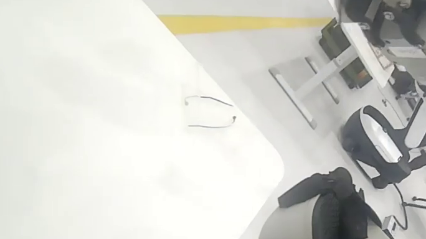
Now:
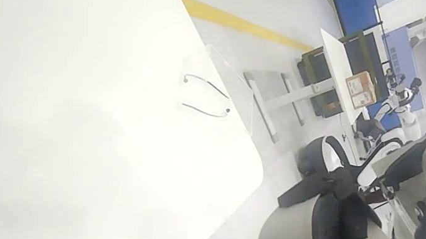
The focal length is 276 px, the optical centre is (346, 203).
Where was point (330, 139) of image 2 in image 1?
[368, 108]
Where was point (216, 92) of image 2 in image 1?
[219, 104]
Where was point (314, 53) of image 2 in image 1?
[333, 25]
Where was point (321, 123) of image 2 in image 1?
[356, 95]
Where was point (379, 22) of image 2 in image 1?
out of view
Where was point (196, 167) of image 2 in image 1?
[212, 179]
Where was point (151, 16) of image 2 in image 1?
[141, 55]
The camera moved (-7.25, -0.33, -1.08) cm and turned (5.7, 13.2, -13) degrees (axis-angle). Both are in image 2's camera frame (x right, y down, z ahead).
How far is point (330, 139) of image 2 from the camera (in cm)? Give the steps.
Match in image 1: (368, 108)
Lens distortion: small
Without the rotation = (368, 108) rotated by (-5.7, -13.2, 13) degrees = (322, 138)
Disparity in x = 322 - 330 = -8 px, too small to triangulate
Depth by eye ≈ 241.4 cm
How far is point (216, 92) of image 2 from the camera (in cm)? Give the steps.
Match in image 1: (219, 104)
Lens distortion: small
Without the rotation = (219, 104) rotated by (-5.7, -13.2, 13) degrees = (166, 87)
Disparity in x = 166 - 216 = -50 px
Pixels from centre = 166 - 346 = -180 px
Depth = (focal length × move right - pixels from centre × move ahead) / disparity = (276 × (-7.25) - (-180) × (-1.08)) / (-50) = (-2001 - 194.4) / (-50) = -2195.4 / (-50) = 43.9 cm
